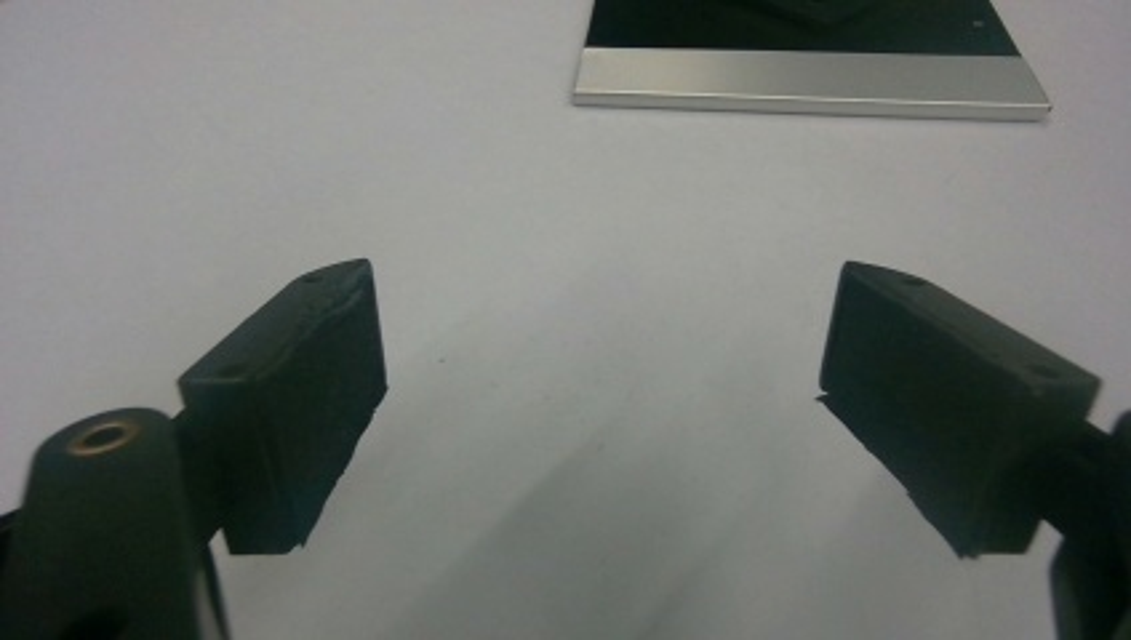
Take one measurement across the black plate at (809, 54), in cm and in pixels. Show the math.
Actual span ≈ 18.5 cm
Edges: (580, 60), (1022, 60)
Span in the image = 1022 − 580 = 442 px
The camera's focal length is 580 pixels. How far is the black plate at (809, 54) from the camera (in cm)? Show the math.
Distance = focal length × actual span ÷ span in the image = 580 × 18.5 ÷ 442 = 24.3 cm
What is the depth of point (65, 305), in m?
0.168
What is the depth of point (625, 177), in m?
0.200
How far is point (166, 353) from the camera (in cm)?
15.7
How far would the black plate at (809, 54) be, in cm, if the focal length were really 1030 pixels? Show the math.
Distance = focal length × actual span ÷ span in the image = 1030 × 18.5 ÷ 442 = 43.1 cm
